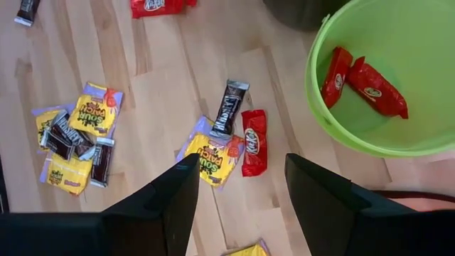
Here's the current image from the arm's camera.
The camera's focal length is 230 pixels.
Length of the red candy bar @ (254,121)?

8.7 centimeters

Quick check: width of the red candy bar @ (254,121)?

2.8 centimeters

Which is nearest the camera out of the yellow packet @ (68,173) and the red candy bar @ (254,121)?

The red candy bar

